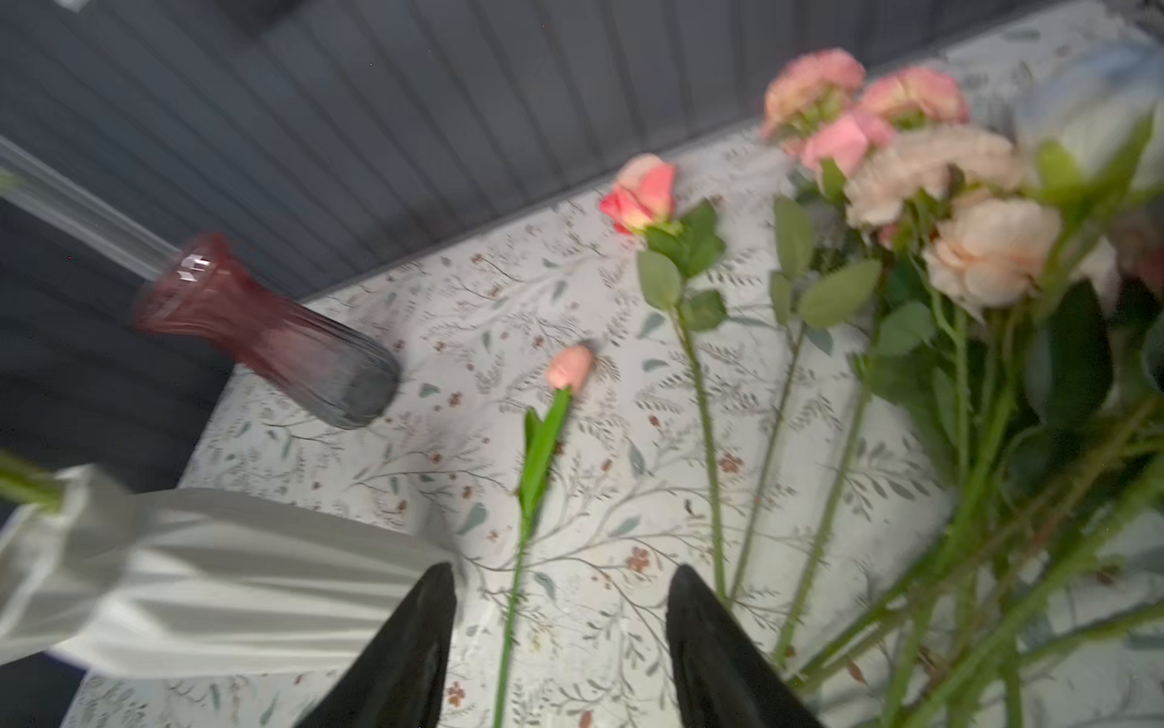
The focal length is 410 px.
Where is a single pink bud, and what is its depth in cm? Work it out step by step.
Pixel: (570, 366)
Edge pixels: (558, 389), (584, 344)
Size in the image = √((584 − 558)² + (389 − 344)²) = 52 px
Physical size ≈ 4.4 cm
Depth = focal length × physical size ÷ size in the image = 410 × 4.4 ÷ 52 = 34.7 cm
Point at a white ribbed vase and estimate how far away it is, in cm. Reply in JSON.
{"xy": [220, 568], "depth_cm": 18.8}
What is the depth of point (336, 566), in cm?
23.8
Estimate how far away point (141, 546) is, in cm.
17.1
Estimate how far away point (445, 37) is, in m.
0.419
